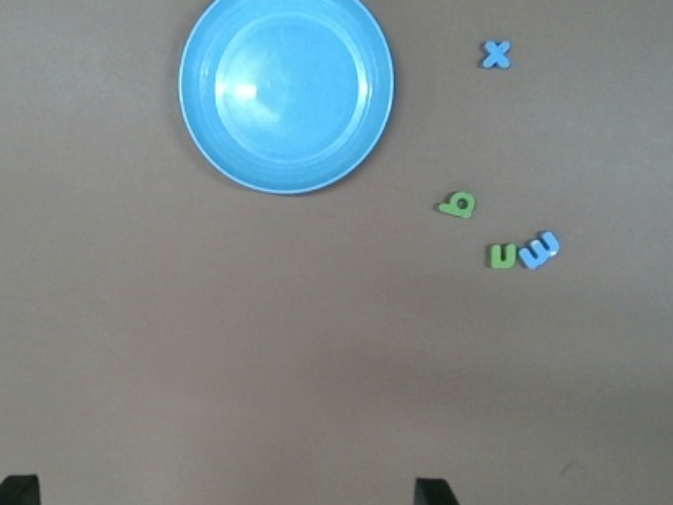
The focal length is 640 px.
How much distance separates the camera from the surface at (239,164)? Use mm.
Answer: 606
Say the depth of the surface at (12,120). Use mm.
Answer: 596
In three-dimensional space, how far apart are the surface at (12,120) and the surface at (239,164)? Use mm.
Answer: 230
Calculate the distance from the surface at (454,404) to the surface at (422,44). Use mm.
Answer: 362
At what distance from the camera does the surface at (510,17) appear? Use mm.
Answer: 624
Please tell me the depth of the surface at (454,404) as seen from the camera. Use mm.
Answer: 671
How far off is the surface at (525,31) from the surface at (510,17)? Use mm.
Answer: 20
